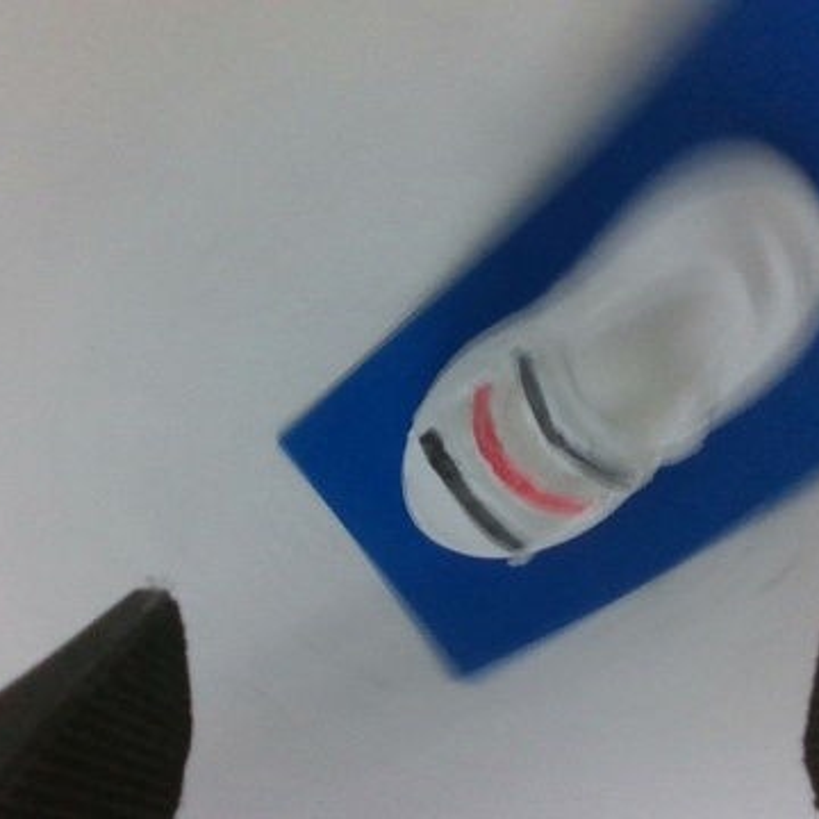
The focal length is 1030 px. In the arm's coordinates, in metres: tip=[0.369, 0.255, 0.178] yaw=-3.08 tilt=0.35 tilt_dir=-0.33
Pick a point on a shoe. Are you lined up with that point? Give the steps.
Shoe: at (622, 374)
Spot straight below the gripper: (639, 442)
Error right in the image ≈ -0.004 m
Error up in the image ≈ 0.016 m
Image right, in the arm's axes = (cos(yaw), sin(yaw)) = (cos(-3.08), sin(-3.08)) = (-0.998, -0.062)
Image up, in the arm's axes = (-sin(yaw), cos(yaw)) = (0.062, -0.998)
Move = error right · image right + error up · image up = -0.004 · (-0.998, -0.062) + 0.016 · (0.062, -0.998) = (0.005, -0.016) m
New position = tip + move = (0.369, 0.255) + (0.005, -0.016) = (0.374, 0.239) m
Distance to move = √(0.005² + (-0.016)²) = 0.017 m
Lined up (within 0.02 m)? 0.017 < 0.02, so yes
